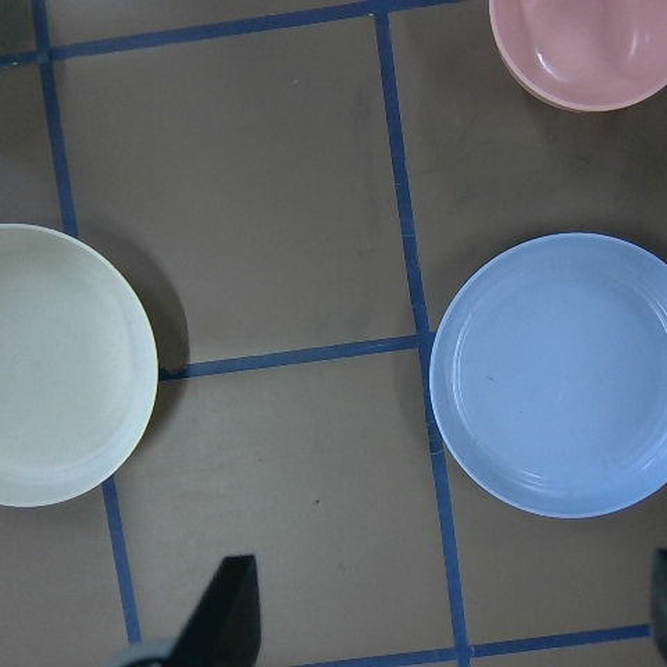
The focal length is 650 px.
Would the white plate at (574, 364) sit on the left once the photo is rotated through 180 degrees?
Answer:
Yes
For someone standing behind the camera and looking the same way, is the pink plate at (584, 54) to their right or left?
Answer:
Right
